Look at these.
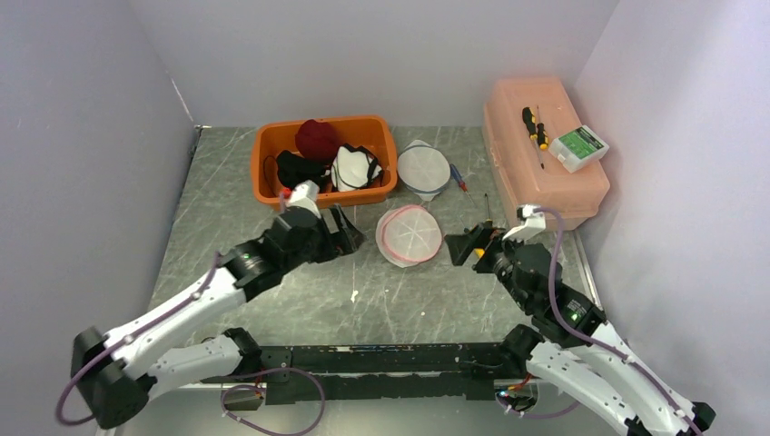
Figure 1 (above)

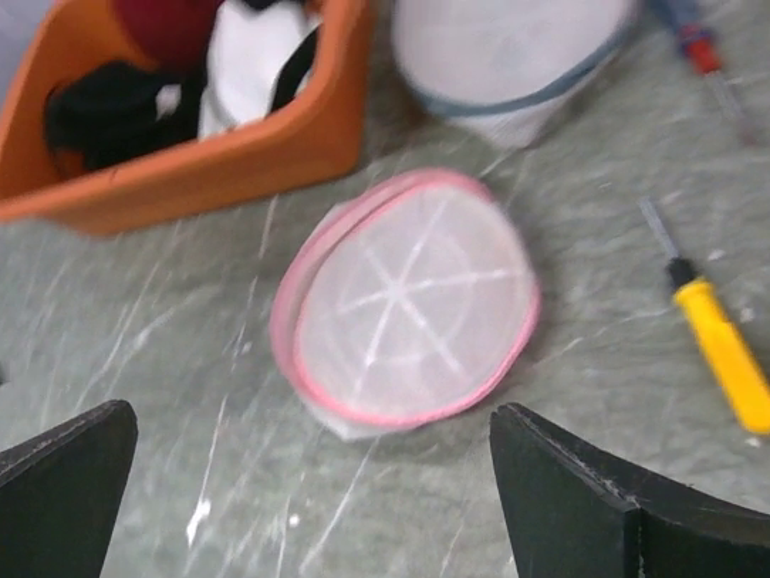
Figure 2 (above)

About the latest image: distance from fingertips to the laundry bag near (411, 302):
0.227 metres.
